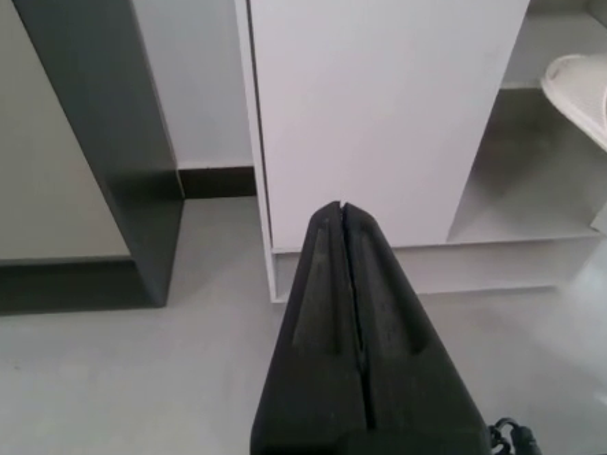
Q1. Looking at this photo, what's the depth of pixel <14, 184>?
A1. Approximately 50.1cm

Q2. Looking at this photo, what's the depth of pixel <578, 346>?
A2. Approximately 65.3cm

Q3. Looking at this photo, what's the depth of pixel <158, 23>?
A3. Approximately 64.6cm

